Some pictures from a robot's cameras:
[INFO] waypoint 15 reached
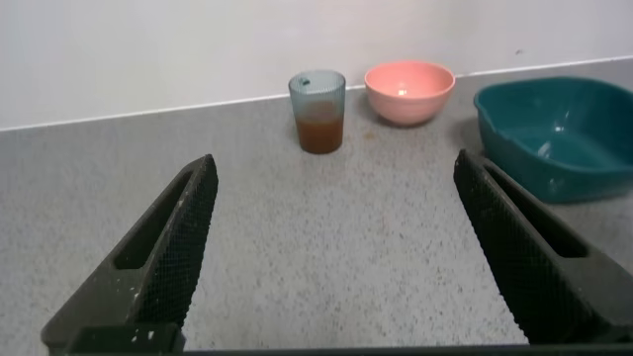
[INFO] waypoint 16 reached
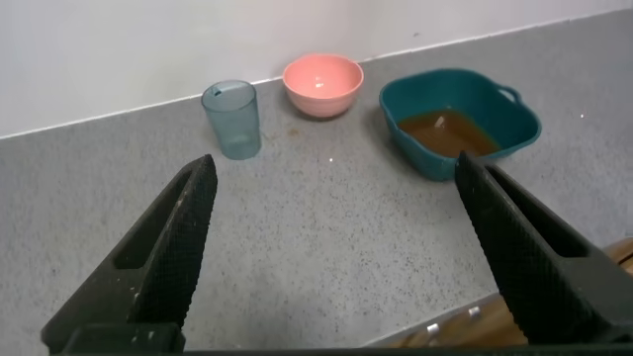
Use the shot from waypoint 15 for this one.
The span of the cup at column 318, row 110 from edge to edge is 3 in.
